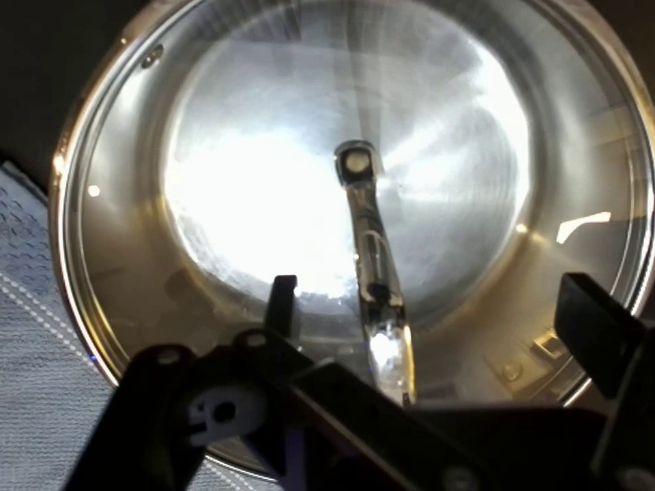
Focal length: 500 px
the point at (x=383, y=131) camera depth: 0.296 meters
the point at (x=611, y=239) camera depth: 0.246 meters
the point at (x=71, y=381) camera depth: 0.355 meters
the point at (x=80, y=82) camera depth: 0.280 meters
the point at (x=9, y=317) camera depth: 0.333 meters
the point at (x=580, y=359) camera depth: 0.147 meters
